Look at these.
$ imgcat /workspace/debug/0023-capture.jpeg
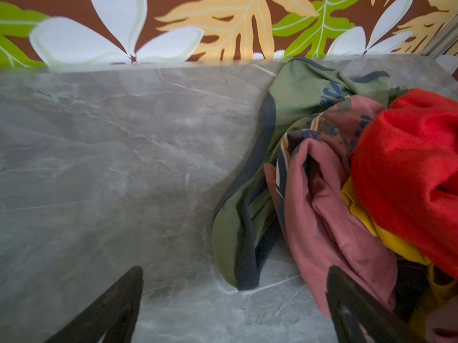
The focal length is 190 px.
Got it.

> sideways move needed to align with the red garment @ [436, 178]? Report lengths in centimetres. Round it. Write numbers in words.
right: ten centimetres
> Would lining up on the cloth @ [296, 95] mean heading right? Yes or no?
yes
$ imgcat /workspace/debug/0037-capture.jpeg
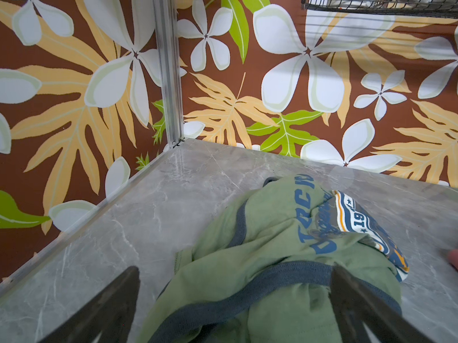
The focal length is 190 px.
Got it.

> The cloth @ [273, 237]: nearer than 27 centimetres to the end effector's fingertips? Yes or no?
yes
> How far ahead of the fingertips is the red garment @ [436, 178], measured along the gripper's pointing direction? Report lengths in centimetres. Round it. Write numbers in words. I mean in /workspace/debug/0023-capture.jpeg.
two centimetres
